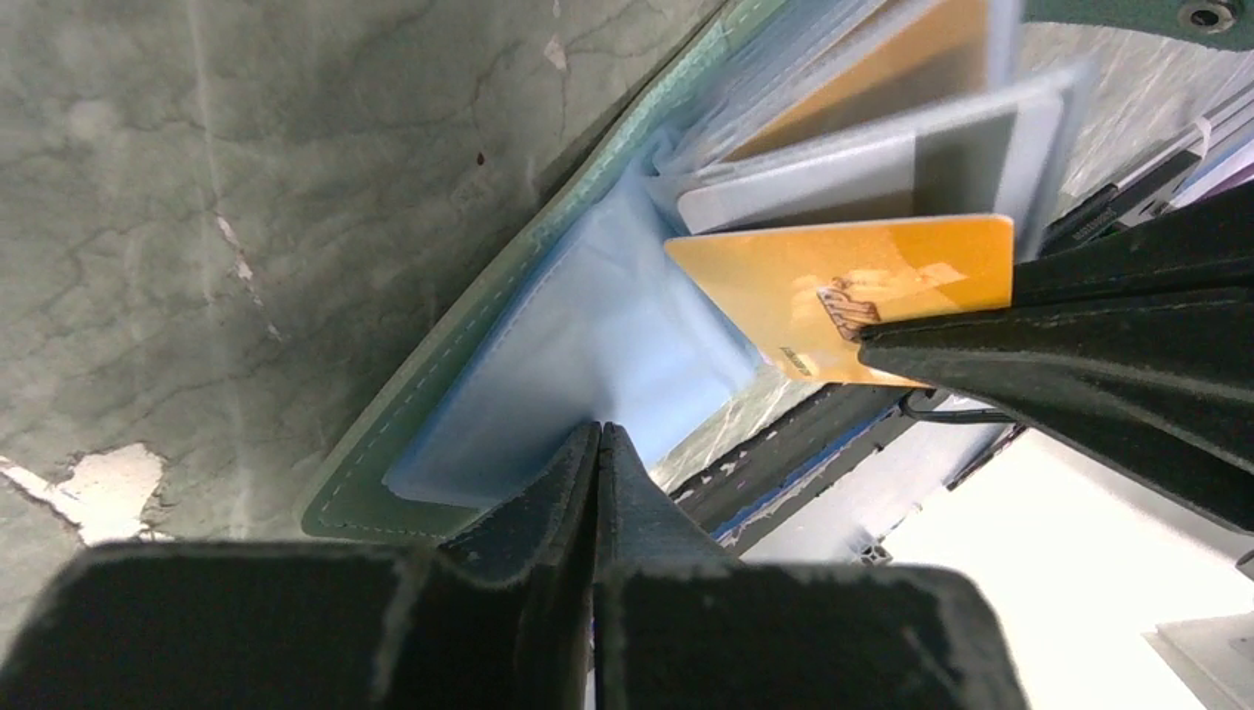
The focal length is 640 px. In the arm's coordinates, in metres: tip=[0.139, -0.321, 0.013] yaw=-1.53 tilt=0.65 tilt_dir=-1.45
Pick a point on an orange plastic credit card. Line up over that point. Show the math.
Orange plastic credit card: pixel (803, 281)
Where the gripper would land: (583, 415)
Gap right in the picture ≈ 0.032 m
Gap up in the picture ≈ 0.046 m
Picture right, in the arm's axes = (cos(yaw), sin(yaw)) = (cos(-1.53), sin(-1.53)) = (0.041, -0.999)
Picture up, in the arm's axes = (-sin(yaw), cos(yaw)) = (0.999, 0.041)
Move = gap right × picture right + gap up × picture up = 0.032 × (0.041, -0.999) + 0.046 × (0.999, 0.041) = (0.047, -0.030) m
New position = tip + move = (0.139, -0.321) + (0.047, -0.030) = (0.186, -0.351) m
Length of the move = √(0.047² + (-0.030)²) = 0.056 m
Lined up to begin with (within 0.02 m)? 0.056 ≥ 0.02, so no
